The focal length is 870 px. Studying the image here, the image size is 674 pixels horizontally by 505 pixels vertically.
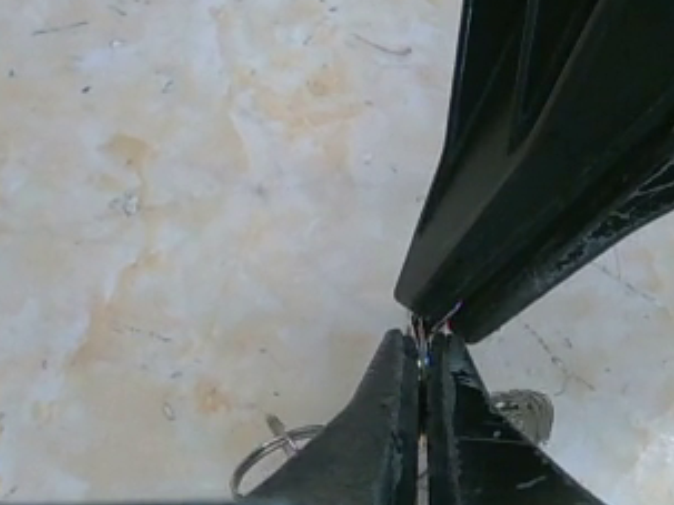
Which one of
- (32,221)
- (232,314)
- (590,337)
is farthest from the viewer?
(32,221)

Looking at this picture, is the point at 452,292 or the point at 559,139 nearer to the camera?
the point at 559,139

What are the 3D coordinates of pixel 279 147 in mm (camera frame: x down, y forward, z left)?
(-41, 346, 22)

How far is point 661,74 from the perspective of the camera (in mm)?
104

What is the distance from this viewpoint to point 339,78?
1.179 feet

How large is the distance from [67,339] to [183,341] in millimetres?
42

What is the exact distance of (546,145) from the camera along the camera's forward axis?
0.117m

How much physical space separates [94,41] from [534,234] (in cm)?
30.1

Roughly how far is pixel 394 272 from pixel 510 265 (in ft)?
0.590

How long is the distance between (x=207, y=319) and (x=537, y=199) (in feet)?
0.681

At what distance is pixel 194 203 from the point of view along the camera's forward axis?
0.339 meters

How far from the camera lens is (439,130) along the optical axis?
34.2 cm

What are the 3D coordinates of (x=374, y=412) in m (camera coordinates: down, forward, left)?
(0.020, 0.108, -0.005)

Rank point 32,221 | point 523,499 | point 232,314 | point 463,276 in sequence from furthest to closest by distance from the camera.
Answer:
point 32,221 → point 232,314 → point 463,276 → point 523,499

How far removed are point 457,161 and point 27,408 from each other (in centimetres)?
21.2

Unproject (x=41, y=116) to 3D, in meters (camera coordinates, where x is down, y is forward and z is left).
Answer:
(-0.056, 0.367, 0.120)

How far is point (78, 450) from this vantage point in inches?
11.69

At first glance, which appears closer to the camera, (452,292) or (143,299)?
(452,292)

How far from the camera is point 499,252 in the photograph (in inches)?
5.18

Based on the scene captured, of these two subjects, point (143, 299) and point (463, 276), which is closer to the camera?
point (463, 276)

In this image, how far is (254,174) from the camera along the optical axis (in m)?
0.342

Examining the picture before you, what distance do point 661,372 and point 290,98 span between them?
18.0cm

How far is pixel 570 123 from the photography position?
11.4cm
